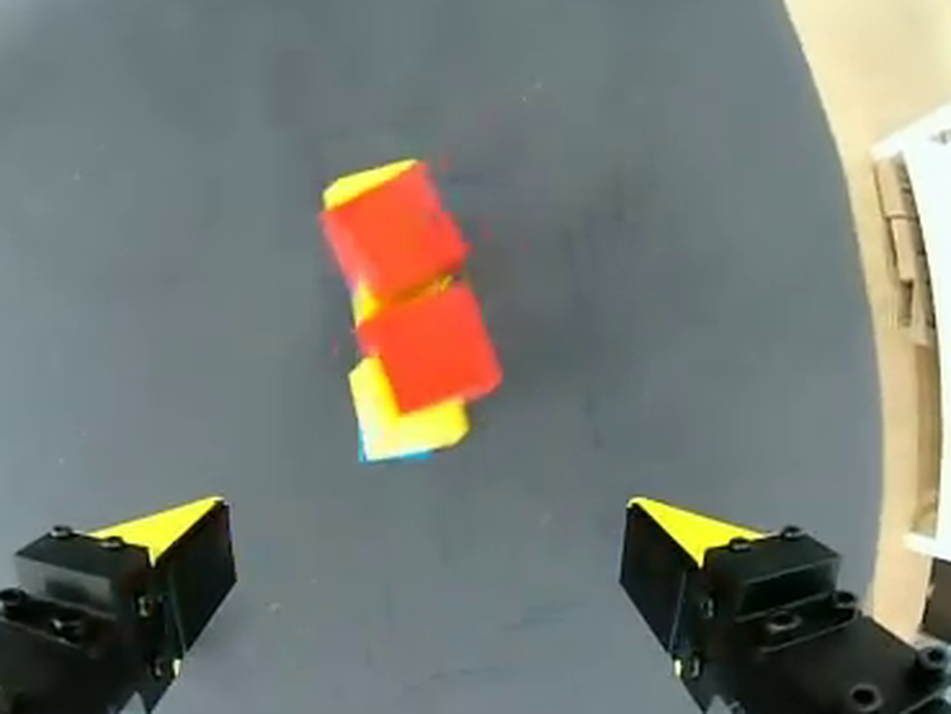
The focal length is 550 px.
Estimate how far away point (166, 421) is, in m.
0.250
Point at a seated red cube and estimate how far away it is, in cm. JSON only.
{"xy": [434, 346], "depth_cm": 14.6}
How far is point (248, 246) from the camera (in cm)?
26.4
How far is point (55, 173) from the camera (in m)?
0.259
